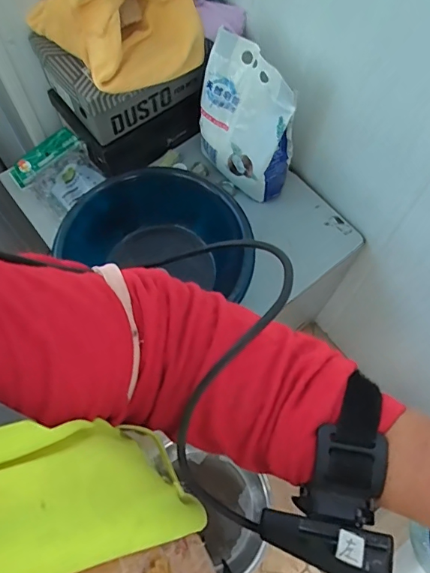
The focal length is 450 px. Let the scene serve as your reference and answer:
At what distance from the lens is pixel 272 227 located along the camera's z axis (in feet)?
3.100

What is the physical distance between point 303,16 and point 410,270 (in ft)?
1.638

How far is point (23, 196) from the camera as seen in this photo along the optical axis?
0.928 m

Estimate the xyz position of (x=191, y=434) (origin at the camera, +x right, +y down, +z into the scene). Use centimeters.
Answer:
(-1.4, 8.7, 27.6)

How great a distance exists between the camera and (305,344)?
0.276 meters

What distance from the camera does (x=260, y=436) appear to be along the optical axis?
0.845 ft

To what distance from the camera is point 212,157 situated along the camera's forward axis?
92.3 centimetres

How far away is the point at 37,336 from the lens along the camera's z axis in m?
0.186

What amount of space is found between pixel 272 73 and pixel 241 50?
8.7 cm

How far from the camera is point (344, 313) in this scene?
1191 millimetres

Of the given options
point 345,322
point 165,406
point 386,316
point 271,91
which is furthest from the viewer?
point 345,322

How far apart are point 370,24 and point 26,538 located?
0.734 metres

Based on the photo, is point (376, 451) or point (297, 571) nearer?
point (376, 451)

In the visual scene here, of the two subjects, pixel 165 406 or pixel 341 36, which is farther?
pixel 341 36

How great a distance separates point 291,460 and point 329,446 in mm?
23

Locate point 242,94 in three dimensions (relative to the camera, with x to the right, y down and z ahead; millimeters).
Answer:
(49, -346, 792)

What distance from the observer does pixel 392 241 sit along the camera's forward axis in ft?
2.812

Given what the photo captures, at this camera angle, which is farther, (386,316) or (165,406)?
(386,316)

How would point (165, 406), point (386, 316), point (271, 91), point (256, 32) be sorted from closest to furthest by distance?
point (165, 406), point (271, 91), point (256, 32), point (386, 316)

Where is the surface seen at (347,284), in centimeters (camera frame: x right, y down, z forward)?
(31.9, -0.7, 111.0)

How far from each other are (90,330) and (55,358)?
1.01 inches

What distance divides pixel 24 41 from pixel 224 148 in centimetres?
43.7

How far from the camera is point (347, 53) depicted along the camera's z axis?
0.706 meters
